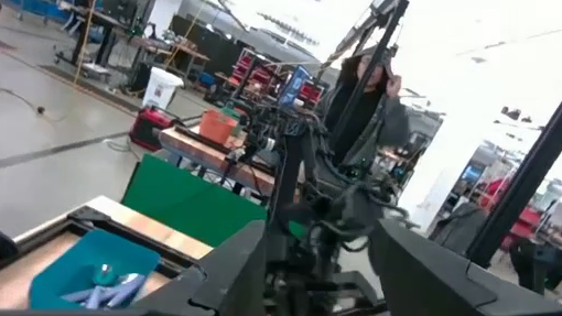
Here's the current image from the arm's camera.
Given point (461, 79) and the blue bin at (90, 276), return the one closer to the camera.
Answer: It's the blue bin at (90, 276).
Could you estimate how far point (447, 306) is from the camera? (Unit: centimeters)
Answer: About 6.4 centimeters from the camera.
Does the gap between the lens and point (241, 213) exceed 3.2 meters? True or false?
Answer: False.
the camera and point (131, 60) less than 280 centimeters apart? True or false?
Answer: False.
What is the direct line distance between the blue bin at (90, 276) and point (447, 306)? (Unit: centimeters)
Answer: Roughly 66.6 centimeters in a straight line.
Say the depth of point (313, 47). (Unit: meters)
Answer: Point (313, 47) sits about 5.134 meters away.
